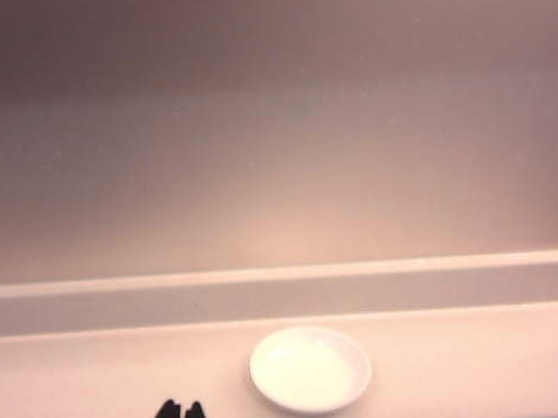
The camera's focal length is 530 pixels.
Planning a pinch grasp: is the white dish at (310, 370) narrower than the 4 cm finger gap? True or false? false
